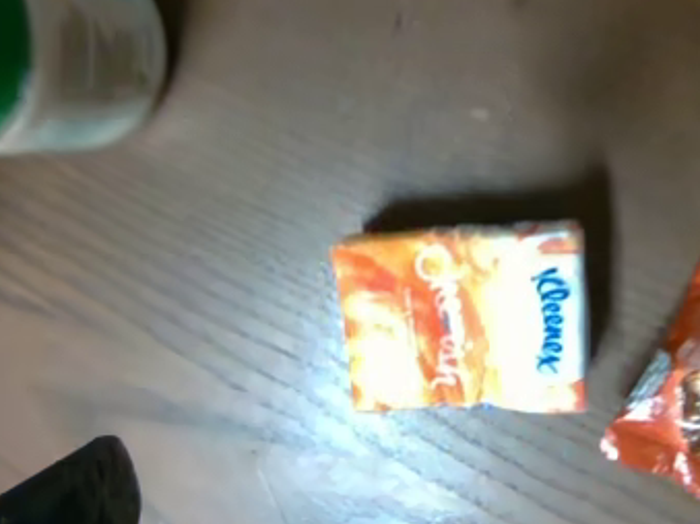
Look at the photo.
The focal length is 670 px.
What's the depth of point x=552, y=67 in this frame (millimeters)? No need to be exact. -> 190 mm
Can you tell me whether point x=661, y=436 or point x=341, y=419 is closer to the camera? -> point x=661, y=436
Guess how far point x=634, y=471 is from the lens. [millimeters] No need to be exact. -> 209 mm
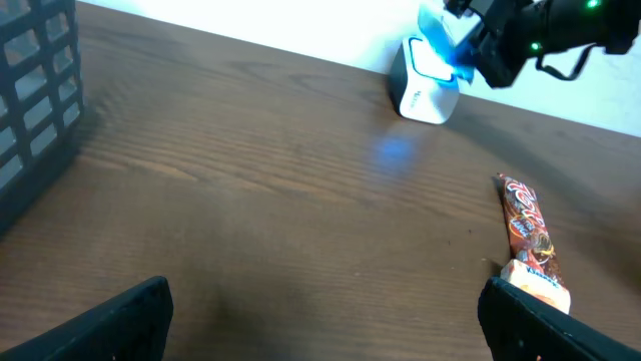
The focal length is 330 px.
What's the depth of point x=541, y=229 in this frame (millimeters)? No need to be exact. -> 356 mm
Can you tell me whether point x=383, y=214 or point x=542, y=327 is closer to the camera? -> point x=542, y=327
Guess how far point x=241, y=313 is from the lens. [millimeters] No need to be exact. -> 227 mm
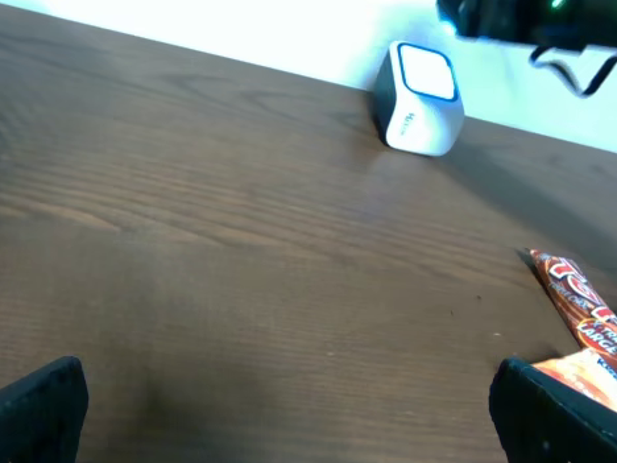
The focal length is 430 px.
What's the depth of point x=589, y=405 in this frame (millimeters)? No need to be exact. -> 72 mm
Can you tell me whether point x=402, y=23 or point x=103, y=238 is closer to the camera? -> point x=103, y=238
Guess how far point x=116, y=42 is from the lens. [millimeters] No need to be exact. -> 505 mm
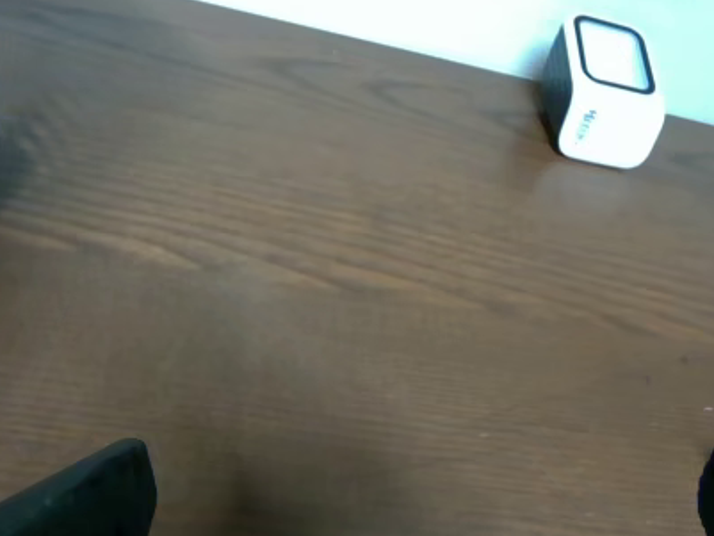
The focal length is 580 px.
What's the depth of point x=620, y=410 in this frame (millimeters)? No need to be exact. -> 296 mm
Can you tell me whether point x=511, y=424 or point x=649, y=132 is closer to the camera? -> point x=511, y=424
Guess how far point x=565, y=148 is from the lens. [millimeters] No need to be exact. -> 485 mm
